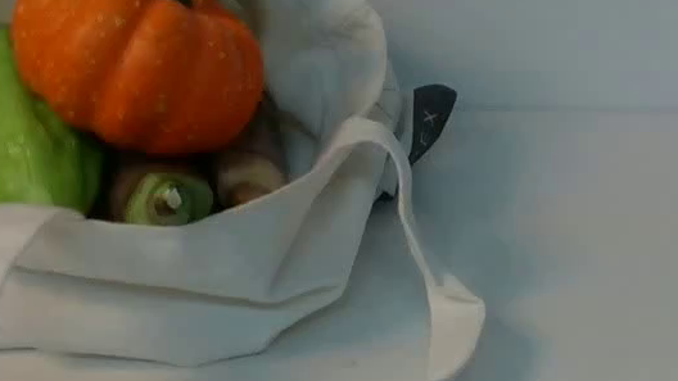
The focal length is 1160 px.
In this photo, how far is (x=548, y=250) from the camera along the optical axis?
448 millimetres

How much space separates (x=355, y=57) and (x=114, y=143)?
101 millimetres

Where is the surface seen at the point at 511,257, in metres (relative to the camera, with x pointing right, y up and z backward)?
(0.066, -0.025, -0.444)

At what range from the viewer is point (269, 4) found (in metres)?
0.47

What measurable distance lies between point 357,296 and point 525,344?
0.233 ft

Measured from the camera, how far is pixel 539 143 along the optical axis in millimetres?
524

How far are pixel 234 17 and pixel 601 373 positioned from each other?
0.619ft

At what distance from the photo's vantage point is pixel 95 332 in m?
0.40

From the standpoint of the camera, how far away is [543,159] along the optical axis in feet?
1.68

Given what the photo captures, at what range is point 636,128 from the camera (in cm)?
53.1

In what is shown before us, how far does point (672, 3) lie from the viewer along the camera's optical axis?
0.52m

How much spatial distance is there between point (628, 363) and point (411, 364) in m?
0.07

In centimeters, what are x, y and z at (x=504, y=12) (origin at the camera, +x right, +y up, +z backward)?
(7.5, 8.1, -53.5)

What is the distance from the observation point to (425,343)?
1.337 ft

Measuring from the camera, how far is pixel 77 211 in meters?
0.40

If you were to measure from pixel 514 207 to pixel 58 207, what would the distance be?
0.630 ft

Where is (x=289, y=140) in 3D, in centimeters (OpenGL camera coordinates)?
(-1.9, 2.0, -47.1)

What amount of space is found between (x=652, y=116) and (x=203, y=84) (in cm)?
23.3
